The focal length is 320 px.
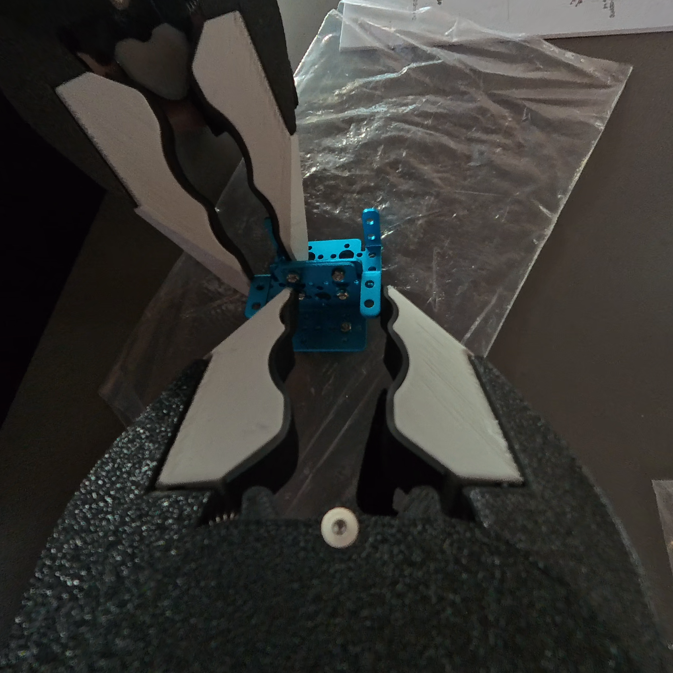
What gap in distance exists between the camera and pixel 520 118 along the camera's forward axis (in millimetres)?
170

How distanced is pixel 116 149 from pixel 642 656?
0.578ft

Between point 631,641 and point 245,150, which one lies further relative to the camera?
point 245,150

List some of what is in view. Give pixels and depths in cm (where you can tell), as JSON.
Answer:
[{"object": "dark table", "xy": [623, 271], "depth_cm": 15.1}, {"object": "assembly", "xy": [325, 313], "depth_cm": 16.1}, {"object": "crinkled clear plastic bag", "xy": [458, 148]}]

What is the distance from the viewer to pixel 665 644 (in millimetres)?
44

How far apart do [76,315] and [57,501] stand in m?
0.10

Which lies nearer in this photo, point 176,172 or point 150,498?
point 150,498

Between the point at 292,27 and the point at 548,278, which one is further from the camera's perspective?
the point at 292,27

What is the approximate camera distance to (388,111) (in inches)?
7.22

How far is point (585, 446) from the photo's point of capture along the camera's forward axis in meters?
0.14

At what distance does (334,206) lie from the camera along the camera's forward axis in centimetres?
18.0

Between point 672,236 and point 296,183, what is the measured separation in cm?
18.2

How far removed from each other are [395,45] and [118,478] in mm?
255

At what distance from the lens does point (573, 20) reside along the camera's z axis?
0.17 meters

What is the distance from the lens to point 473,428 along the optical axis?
7.2 cm

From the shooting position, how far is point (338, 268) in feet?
0.46

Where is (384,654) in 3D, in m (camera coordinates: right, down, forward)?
(0.006, 0.039, 0.041)

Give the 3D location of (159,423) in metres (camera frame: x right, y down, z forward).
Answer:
(-0.040, 0.019, 0.076)
